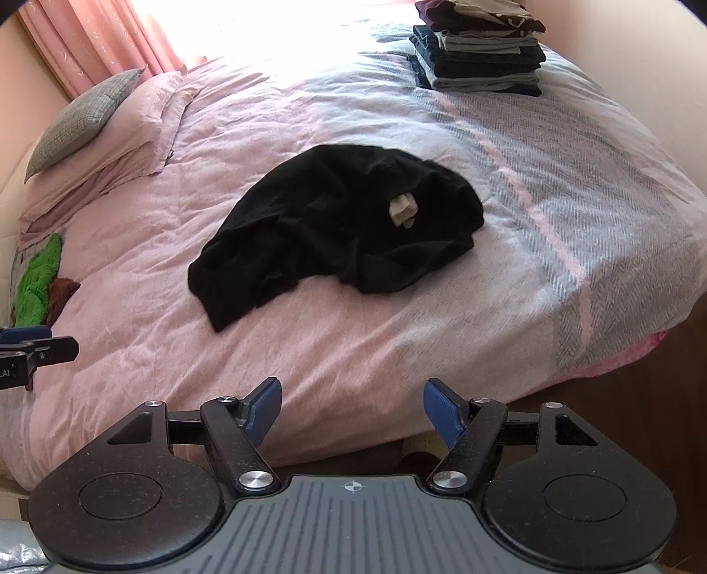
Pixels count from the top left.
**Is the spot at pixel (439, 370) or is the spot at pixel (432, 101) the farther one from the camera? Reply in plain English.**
My answer is the spot at pixel (432, 101).

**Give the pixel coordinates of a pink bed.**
(354, 345)

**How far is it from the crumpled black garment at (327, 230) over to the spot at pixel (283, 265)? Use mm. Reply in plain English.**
Around 81mm, point to point.

